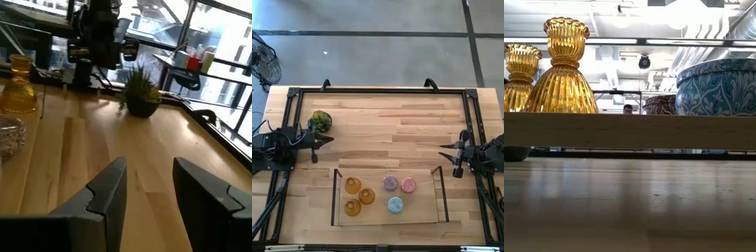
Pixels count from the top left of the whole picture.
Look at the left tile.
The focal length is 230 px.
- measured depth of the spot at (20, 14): 1197 mm
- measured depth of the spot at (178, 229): 305 mm
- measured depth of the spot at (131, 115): 642 mm
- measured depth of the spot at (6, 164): 274 mm
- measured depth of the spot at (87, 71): 733 mm
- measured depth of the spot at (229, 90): 4335 mm
